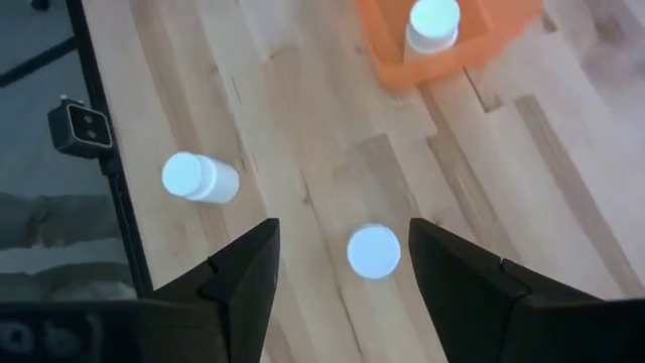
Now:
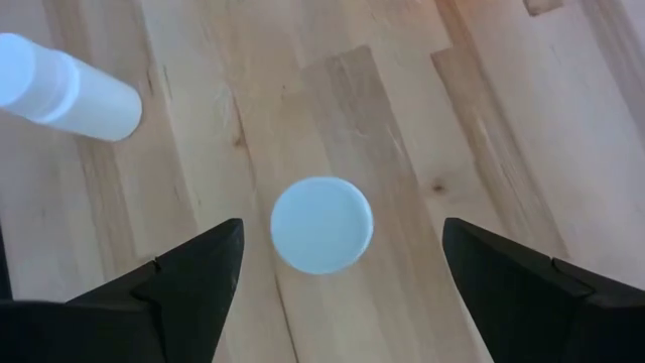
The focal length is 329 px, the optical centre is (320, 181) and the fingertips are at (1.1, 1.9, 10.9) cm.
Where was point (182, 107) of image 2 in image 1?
[267, 178]
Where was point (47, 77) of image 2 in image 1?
[203, 176]
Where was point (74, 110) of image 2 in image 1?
[211, 191]
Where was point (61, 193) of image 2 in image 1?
[187, 239]
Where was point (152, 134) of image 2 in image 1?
[248, 197]
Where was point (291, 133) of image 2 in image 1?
[341, 192]
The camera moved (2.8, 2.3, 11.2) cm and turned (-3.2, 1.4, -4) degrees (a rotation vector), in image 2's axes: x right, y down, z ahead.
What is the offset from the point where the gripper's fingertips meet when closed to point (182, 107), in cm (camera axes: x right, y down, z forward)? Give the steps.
Same point in image 1: (267, 178)
Lens distortion: small
With the camera's turn undone = (267, 178) rotated by (3.2, -1.4, 4) degrees = (260, 156)
Parallax in x = 260 - 182 = 78 px
Pixels from centre = 260 - 320 = -60 px
Depth = (focal length * move right - pixels from centre * move ahead) / parallax = (329 * 2.8 - (-60) * 11.2) / 78 = (921.2 - (-672)) / 78 = 1593.2 / 78 = 20.4 cm
Right of the camera = (x - centre x) * depth / focal length = (182 - 320) * 20.4 / 329 = -8.6 cm
Down from the camera = (y - centre y) * depth / focal length = (107 - 181) * 20.4 / 329 = -4.6 cm
From the fingertips = (right, down, depth) - fingertips = (-8.6, -4.6, 20.4) - (1.1, 1.9, 10.9) = (-9.7, -6.5, 9.5) cm
If I closed now, would that point be between the fingertips? no
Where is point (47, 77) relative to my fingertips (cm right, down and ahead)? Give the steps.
Same point in image 1: (203, 176)
Lens distortion: small
With the camera's turn undone = (203, 176) rotated by (3.2, -1.4, 4) degrees = (195, 149)
Parallax in x = 195 - 47 = 148 px
Pixels from centre = 195 - 320 = -125 px
Depth = (focal length * move right - pixels from centre * move ahead) / parallax = (329 * 2.8 - (-125) * 11.2) / 148 = (921.2 - (-1400)) / 148 = 2321.2 / 148 = 15.7 cm
Right of the camera: about -13.2 cm
Down from the camera: about -5.1 cm
From the fingertips = (right, down, depth) - fingertips = (-13.2, -5.1, 15.7) - (1.1, 1.9, 10.9) = (-14.3, -7.0, 4.8) cm
If I closed now, would that point be between the fingertips? no
